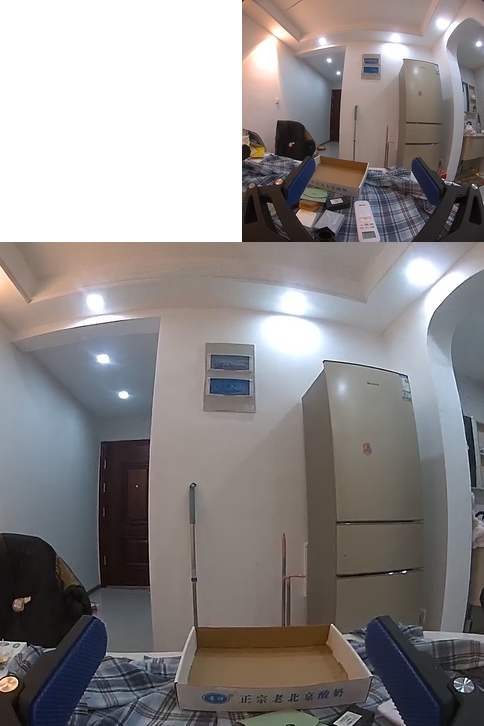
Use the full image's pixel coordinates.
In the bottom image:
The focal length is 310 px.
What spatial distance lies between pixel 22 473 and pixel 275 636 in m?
2.621

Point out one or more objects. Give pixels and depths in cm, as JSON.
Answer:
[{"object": "mop", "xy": [194, 554], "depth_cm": 174.5}, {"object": "small black box", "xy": [353, 719], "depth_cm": 24.3}, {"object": "black jacket", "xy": [23, 585], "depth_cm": 114.5}, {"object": "fridge", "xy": [368, 499], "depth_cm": 140.9}, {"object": "empty cardboard box", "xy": [273, 697], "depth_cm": 29.4}]

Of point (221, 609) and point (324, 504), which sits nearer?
point (324, 504)

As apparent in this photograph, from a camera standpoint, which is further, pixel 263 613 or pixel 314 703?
pixel 263 613

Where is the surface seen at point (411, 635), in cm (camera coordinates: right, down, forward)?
(30.2, 25.4, 44.0)

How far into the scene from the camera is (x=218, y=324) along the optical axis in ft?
6.535

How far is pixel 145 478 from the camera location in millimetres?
4327

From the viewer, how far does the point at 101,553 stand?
4.138 meters

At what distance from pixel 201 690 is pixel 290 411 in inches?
72.33

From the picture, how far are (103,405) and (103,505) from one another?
4.759ft

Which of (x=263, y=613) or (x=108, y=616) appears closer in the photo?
(x=263, y=613)

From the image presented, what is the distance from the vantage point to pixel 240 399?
1929 mm

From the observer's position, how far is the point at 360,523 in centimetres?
139.1

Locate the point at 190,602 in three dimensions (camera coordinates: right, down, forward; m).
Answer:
(-0.302, 0.686, 1.709)

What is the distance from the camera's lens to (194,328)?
1970 mm

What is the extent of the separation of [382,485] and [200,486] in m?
1.013

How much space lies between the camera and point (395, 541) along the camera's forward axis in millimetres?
1398

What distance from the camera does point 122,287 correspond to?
167.6cm
